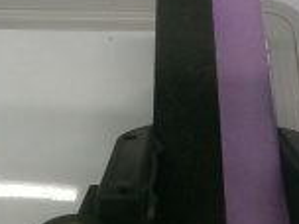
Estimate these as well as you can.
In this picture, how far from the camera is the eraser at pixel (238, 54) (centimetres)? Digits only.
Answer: 10.0
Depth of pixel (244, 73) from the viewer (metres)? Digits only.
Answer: 0.098
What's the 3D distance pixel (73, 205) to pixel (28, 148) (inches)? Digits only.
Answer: 1.1
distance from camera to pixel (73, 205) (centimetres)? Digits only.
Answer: 14.1
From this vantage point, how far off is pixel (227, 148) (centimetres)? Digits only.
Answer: 9.0
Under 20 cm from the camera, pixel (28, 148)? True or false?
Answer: true
